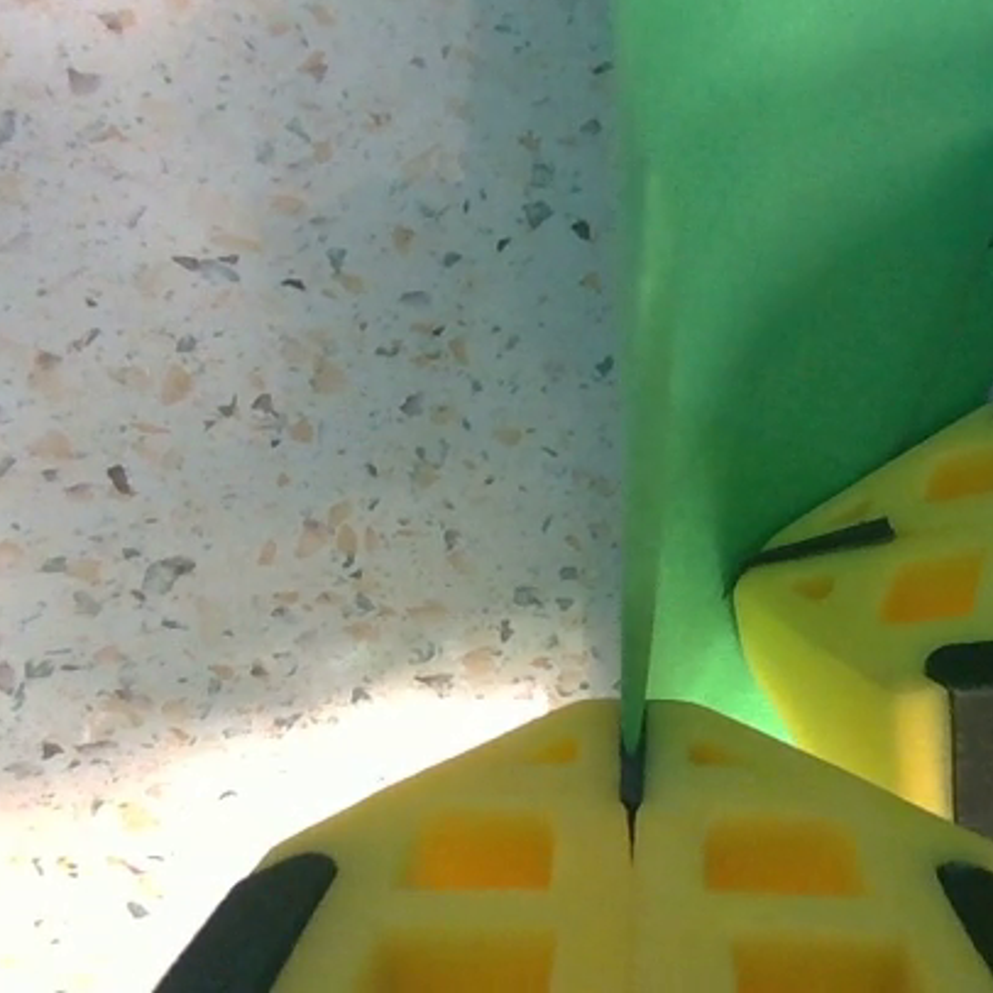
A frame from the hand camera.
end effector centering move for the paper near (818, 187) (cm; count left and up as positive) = -2, 5
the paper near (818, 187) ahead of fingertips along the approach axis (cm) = 4
